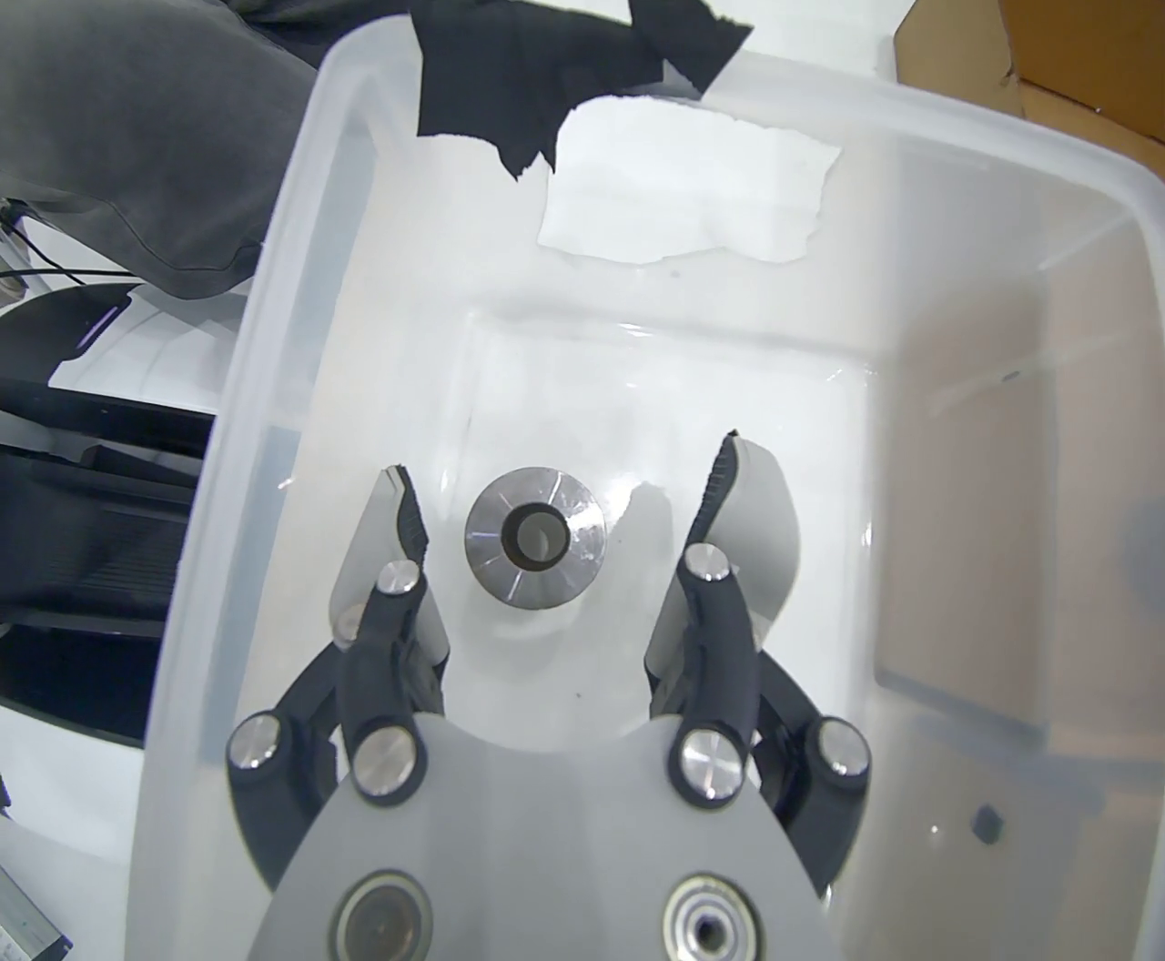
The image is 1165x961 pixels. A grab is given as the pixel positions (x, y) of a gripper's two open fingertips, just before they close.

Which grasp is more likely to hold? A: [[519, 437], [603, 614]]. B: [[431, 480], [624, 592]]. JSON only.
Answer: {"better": "A", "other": "blocked"}

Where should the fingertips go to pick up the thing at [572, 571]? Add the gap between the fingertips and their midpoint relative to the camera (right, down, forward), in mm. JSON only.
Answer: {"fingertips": [[514, 427], [541, 652]], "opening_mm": 75, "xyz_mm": [-13, 23, 145]}

